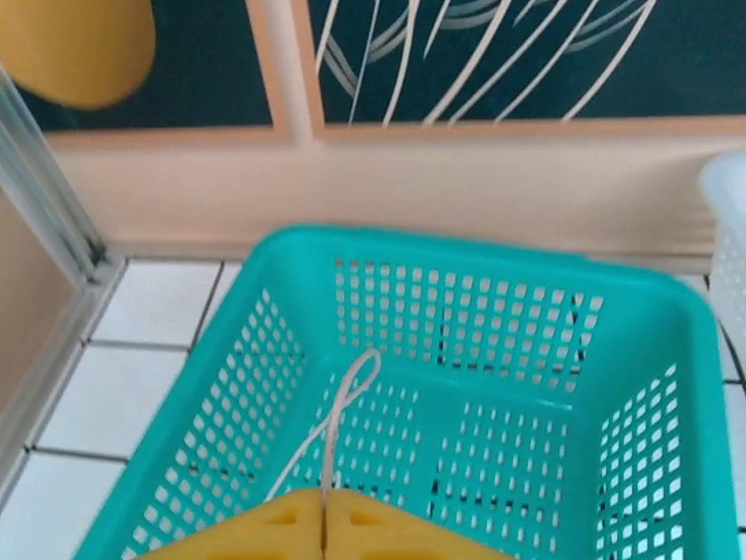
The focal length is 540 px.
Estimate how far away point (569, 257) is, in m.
0.314
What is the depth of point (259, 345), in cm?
34.8
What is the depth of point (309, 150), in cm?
44.2
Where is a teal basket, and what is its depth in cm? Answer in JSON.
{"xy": [540, 416], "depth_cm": 36.1}
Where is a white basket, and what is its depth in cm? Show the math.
Pixel: (728, 177)
Edge pixels: (729, 154), (729, 334)
Apparent size = 334 - 154 = 180 px
Real size ~ 11.9 cm
Depth = focal length * real size / apparent size = 540 * 11.9 / 180 = 35.7 cm
